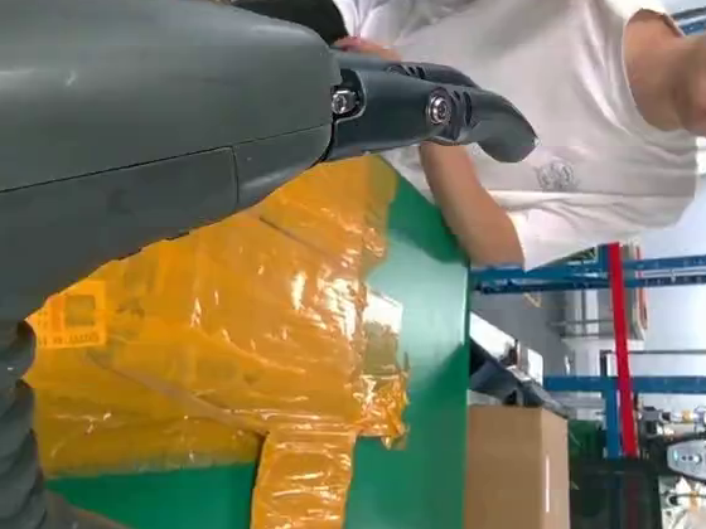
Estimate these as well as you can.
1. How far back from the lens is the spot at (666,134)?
Depth: 0.644 m.
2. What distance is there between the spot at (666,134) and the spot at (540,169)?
0.159 m or so.
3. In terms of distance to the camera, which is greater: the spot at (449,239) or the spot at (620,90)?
Looks like the spot at (449,239).
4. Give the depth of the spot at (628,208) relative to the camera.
Maybe 0.707 m.
